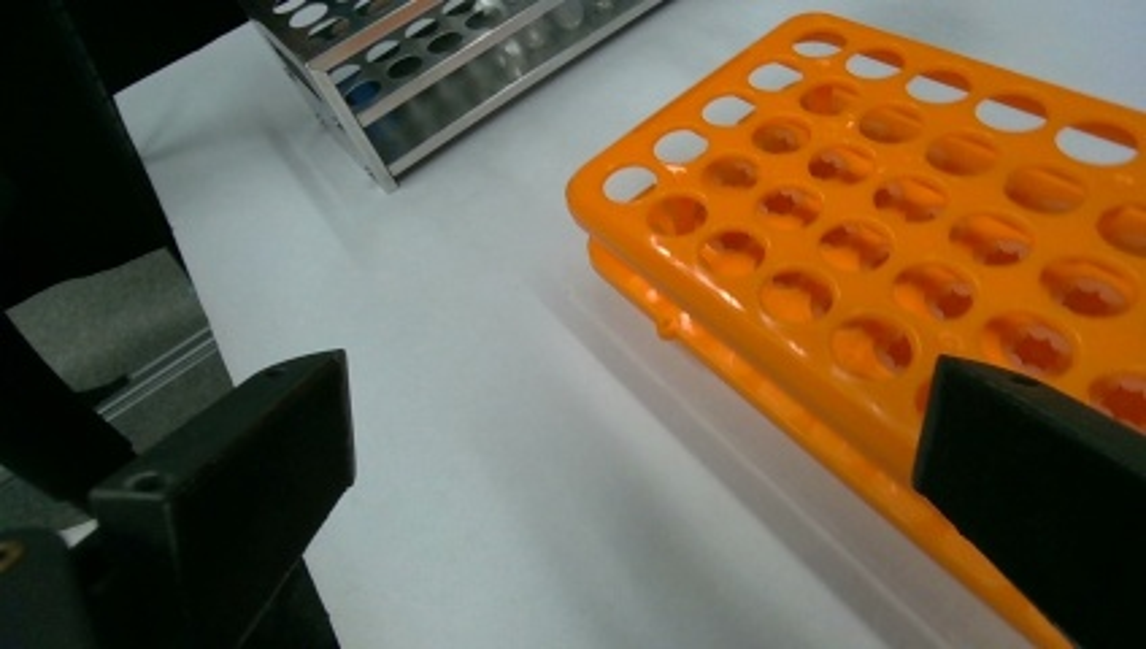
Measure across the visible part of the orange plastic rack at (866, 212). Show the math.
True span ≈ 12.7 cm
Opposite edges: (795, 440), (1079, 96)
Apparent span = √((1079 - 795)² + (440 - 96)²) = 446 px
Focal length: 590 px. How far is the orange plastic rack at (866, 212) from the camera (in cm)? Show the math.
Depth = focal length × true span / apparent span = 590 × 12.7 / 446 = 16.8 cm
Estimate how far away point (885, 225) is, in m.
0.16
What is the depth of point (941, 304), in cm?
14.5
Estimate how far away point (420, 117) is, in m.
0.29
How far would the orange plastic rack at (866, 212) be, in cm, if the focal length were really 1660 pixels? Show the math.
Depth = focal length × true span / apparent span = 1660 × 12.7 / 446 = 47.3 cm
